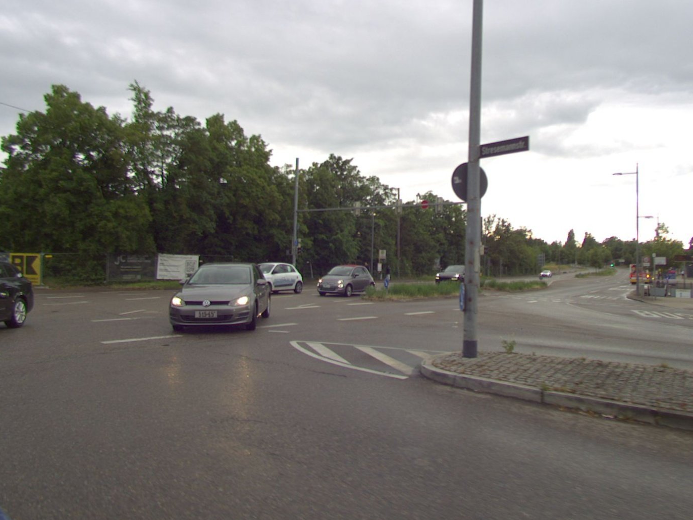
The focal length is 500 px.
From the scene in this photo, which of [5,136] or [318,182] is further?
[318,182]

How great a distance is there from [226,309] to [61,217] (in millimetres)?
24045

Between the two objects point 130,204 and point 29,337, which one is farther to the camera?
point 130,204

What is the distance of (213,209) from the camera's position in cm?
3540

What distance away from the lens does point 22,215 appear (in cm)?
3204

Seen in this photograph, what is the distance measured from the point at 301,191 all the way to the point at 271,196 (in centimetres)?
583

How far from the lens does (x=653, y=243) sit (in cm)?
5001

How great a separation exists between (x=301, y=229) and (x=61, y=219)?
755 inches

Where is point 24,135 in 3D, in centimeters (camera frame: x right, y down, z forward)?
(-2045, -771, 3290)

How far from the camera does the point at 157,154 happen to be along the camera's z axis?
3150 centimetres

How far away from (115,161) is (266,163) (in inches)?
520

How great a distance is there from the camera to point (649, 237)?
5046 cm

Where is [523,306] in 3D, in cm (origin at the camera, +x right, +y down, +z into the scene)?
(733, 186, 2049)

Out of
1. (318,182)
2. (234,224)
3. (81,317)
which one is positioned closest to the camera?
(81,317)

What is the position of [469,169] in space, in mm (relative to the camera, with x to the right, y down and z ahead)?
(1857, -1330, 7470)

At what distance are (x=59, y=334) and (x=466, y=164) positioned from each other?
8018 mm

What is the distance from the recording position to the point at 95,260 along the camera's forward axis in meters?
33.0

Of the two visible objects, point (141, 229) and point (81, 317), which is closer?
point (81, 317)

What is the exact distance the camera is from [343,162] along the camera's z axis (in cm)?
5781

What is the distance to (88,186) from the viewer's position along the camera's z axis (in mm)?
30327

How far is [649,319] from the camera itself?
16224mm

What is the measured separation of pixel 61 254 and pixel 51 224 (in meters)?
1.85

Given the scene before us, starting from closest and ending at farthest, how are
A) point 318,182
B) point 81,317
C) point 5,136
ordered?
1. point 81,317
2. point 5,136
3. point 318,182
